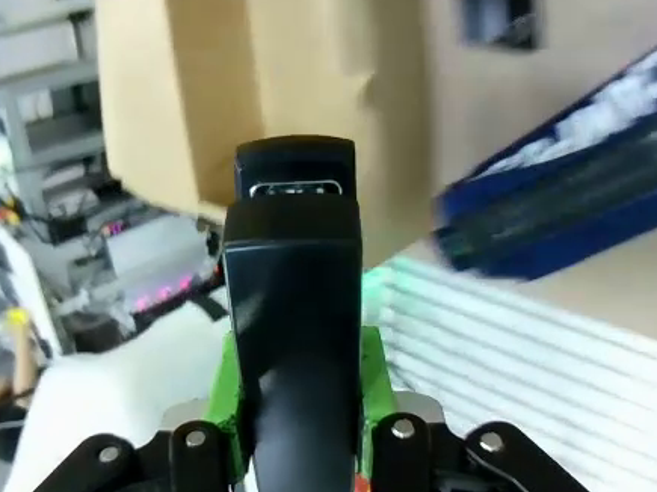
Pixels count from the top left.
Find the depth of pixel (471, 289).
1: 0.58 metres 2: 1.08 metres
1
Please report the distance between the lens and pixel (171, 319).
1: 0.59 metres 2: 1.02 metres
1
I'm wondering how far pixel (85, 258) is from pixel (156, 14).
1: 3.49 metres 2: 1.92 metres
2
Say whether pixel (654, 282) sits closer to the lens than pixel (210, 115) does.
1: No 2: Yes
2
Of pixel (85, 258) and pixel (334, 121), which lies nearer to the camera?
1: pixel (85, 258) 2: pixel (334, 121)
2
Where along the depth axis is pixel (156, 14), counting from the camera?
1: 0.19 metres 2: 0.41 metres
2
